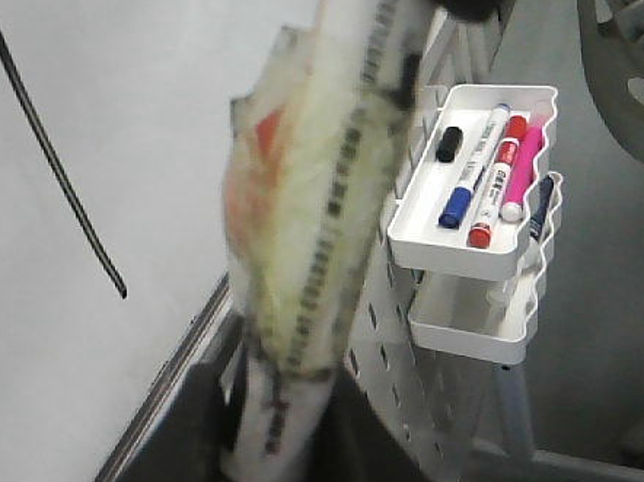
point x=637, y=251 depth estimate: 137.8 cm.
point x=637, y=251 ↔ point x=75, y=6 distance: 135.2 cm.
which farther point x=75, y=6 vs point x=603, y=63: Point x=603, y=63.
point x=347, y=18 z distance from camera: 7.5 cm.
